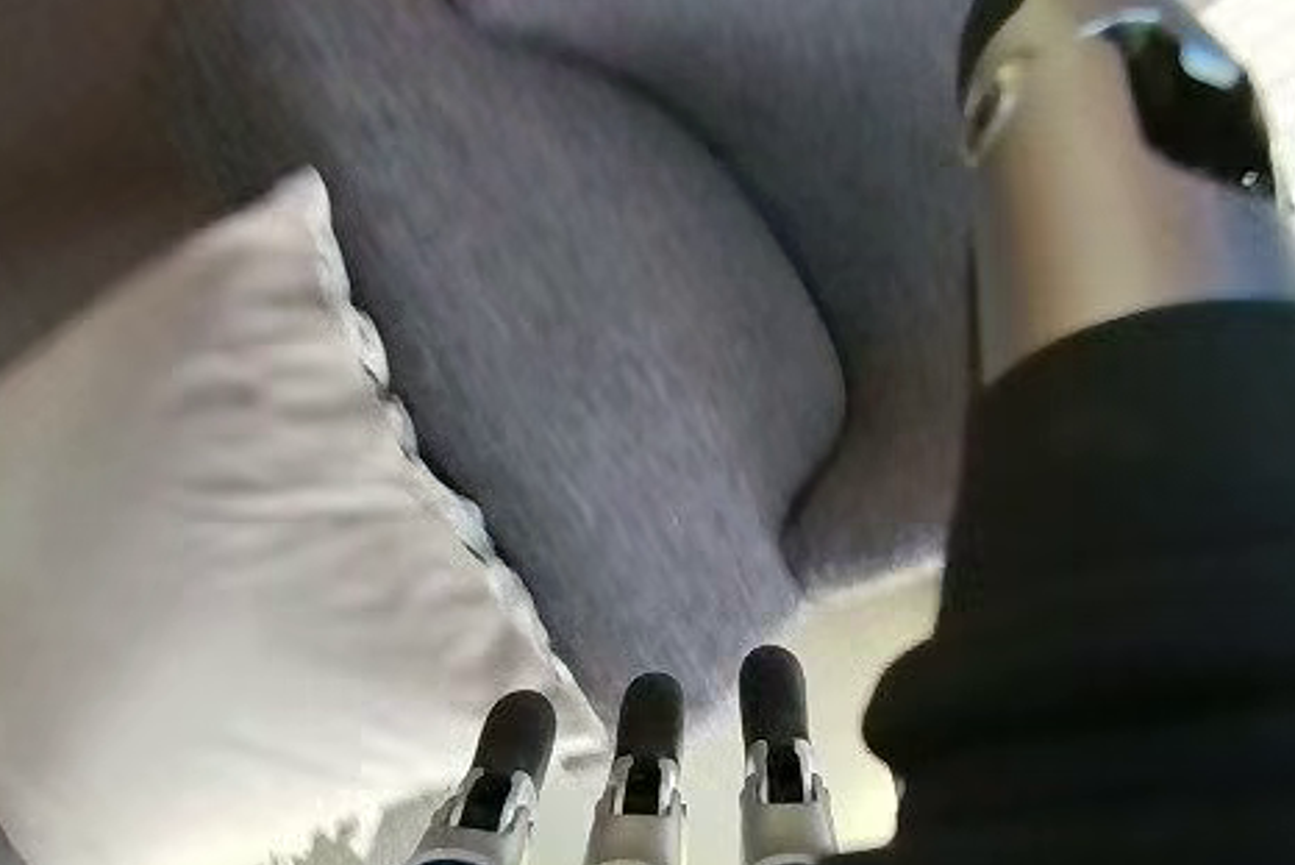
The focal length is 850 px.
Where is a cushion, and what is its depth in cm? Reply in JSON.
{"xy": [165, 566], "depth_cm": 45.9}
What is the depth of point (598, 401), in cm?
59.3
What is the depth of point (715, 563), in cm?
61.5
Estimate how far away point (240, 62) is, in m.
0.549
